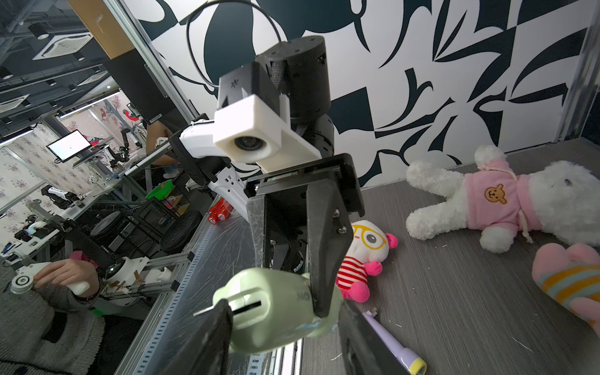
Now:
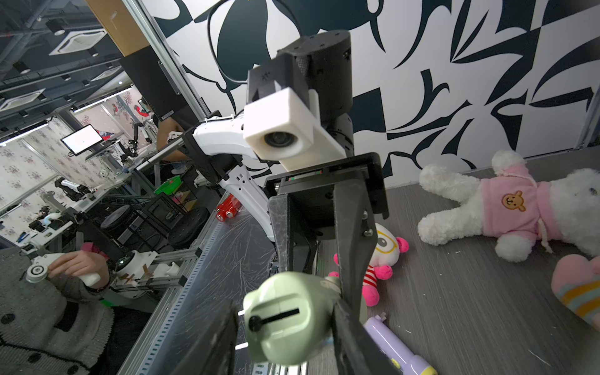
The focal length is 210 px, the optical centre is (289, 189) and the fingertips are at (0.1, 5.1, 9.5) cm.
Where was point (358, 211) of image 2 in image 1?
[329, 209]
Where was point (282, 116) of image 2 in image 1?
[247, 122]
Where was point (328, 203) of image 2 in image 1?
[304, 202]
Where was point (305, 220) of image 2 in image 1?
[285, 219]
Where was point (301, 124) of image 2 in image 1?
[267, 129]
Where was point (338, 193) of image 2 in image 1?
[311, 193]
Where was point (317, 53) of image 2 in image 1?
[293, 59]
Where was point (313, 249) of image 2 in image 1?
[293, 247]
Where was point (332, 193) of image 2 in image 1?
[306, 193]
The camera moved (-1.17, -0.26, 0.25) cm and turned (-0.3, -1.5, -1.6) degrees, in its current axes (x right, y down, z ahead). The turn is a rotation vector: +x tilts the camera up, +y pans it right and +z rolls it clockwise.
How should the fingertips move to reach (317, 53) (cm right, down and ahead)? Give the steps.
In image 1: (293, 59)
Lens distortion: small
Without the rotation = (293, 59) rotated by (0.3, 1.5, 1.6) degrees = (302, 58)
Parallax in x = 302 - 317 = -15 px
Pixels from centre = 302 - 289 = 13 px
Depth = (focal length × move right - pixels from centre × move ahead) / parallax = (210 × (-1.17) - 13 × 0.25) / (-15) = (-245.7 - 3.25) / (-15) = -248.95 / (-15) = 16.6 cm
Right of the camera ≈ 2.3 cm
Down from the camera ≈ -10.0 cm
Offset = (right, down, depth) - fingertips = (2.3, -10.0, 16.6) - (0.1, 5.1, 9.5) = (2.2, -15.1, 7.1) cm
Between the fingers? no
